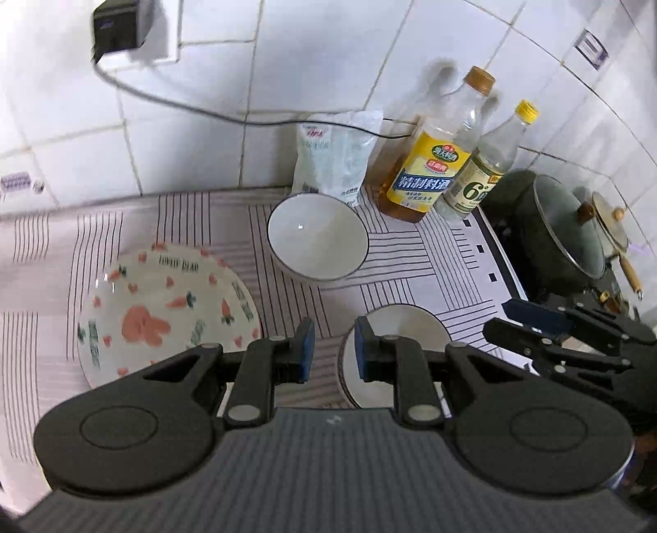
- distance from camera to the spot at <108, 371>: 23.5 centimetres
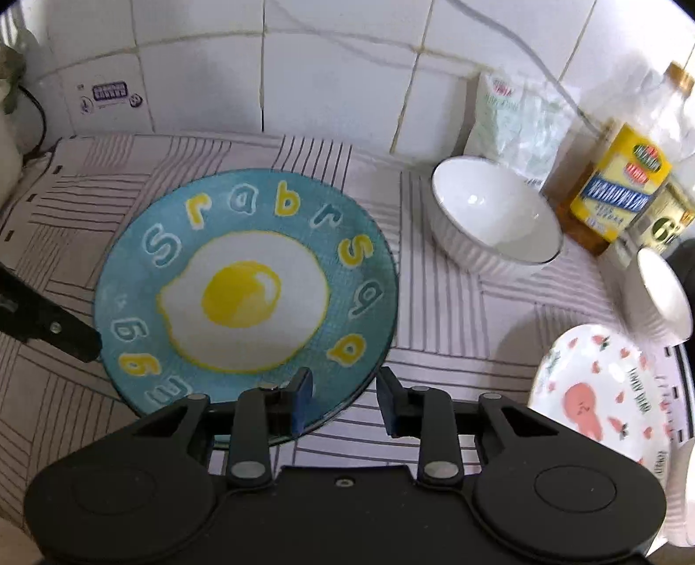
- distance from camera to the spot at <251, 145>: 32.4 centimetres
